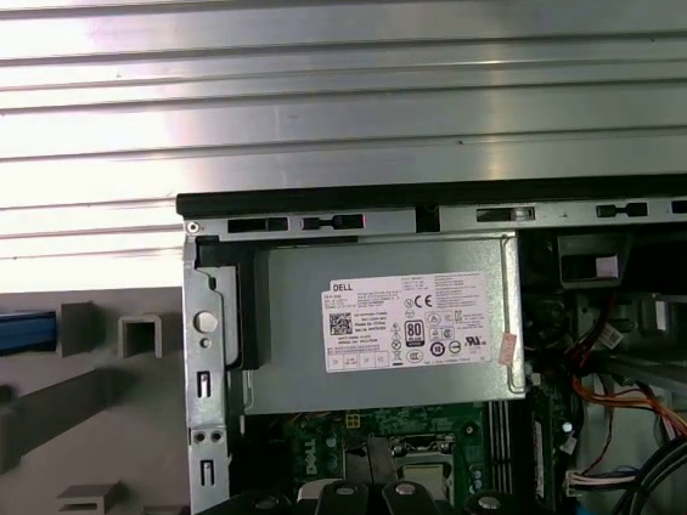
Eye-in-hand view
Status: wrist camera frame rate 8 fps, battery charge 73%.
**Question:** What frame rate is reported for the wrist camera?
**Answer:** The reported wrist camera frame rate is 8 fps.

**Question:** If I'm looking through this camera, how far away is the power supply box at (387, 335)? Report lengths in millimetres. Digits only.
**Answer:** 222

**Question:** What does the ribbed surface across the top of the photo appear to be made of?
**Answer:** The ribbed surface appears to be made of metal.

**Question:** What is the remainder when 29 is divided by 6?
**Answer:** The remainder when 29 is divided by 6 is 5.

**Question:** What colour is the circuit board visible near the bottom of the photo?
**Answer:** Green.

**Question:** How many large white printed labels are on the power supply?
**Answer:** There is one large white printed label on the power supply.

